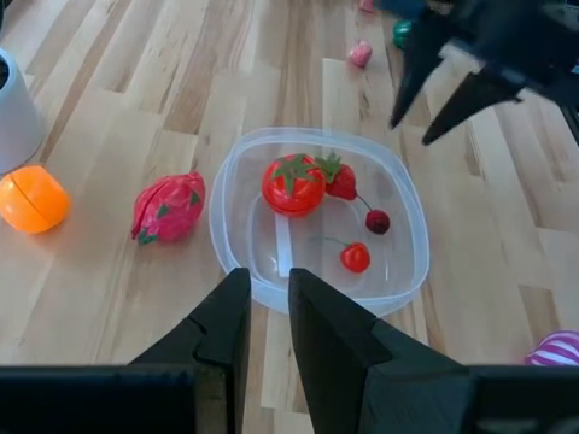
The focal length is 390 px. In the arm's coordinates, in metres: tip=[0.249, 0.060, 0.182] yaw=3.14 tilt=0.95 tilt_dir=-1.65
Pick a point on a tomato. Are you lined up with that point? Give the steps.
Tomato: pixel (294, 180)
Spot straight below the gripper: (228, 407)
Offset right in the image ≈ 0.051 m
Offset up in the image ≈ 0.172 m
Image right, in the arm's axes = (cos(yaw), sin(yaw)) = (cos(3.14), sin(3.14)) = (-1.000, 0.002)
Image up, in the arm's axes = (-sin(yaw), cos(yaw)) = (-0.002, -1.000)
Move = offset right × image right + offset up × image up = 0.051 × (-1.000, 0.002) + 0.172 × (-0.002, -1.000) = (-0.051, -0.172) m
New position = tip + move = (0.249, 0.060) + (-0.051, -0.172) = (0.198, -0.112) m
Length of the move = √((-0.051)² + (-0.172)²) = 0.179 m
Lined up (within 0.02 m)? 0.179 ≥ 0.02, so no
